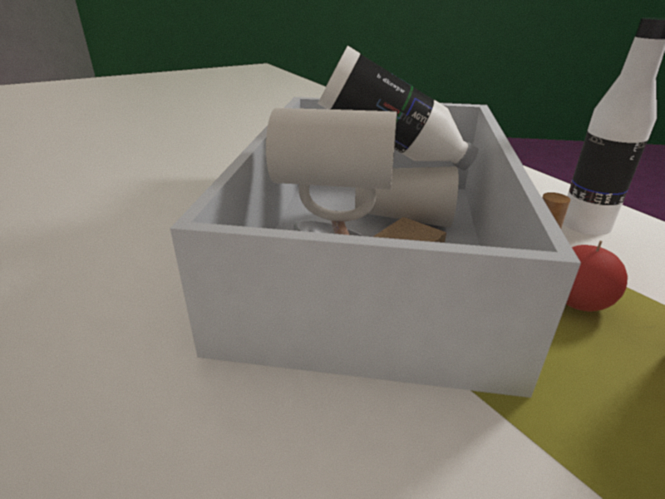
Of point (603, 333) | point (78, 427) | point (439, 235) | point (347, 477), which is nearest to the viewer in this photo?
point (347, 477)

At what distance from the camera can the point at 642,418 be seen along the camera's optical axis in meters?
0.31

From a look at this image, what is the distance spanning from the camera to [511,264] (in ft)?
0.89

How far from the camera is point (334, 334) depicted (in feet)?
1.06

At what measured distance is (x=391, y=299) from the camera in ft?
0.98

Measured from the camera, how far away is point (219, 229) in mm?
295

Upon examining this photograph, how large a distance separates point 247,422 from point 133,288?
206mm

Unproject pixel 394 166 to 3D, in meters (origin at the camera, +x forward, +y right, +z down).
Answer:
(0.635, 0.089, -0.119)

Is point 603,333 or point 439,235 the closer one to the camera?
point 603,333

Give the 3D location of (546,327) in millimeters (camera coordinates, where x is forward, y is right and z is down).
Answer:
(292, 142, 51)

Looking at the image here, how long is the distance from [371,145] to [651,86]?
0.33 metres

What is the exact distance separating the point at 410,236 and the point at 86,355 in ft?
1.07

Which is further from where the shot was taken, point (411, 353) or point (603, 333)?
point (603, 333)

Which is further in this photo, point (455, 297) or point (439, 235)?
point (439, 235)

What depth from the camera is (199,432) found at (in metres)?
0.30

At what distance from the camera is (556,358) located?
0.36m

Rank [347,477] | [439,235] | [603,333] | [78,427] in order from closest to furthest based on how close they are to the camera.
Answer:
1. [347,477]
2. [78,427]
3. [603,333]
4. [439,235]

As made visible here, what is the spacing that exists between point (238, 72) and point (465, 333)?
1303 mm

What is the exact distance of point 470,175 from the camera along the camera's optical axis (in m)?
0.60

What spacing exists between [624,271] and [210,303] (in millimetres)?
350

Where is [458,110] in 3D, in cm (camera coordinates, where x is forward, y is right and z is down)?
(58.2, 16.6, -18.4)

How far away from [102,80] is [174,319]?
1.16m

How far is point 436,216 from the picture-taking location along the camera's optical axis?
0.51m
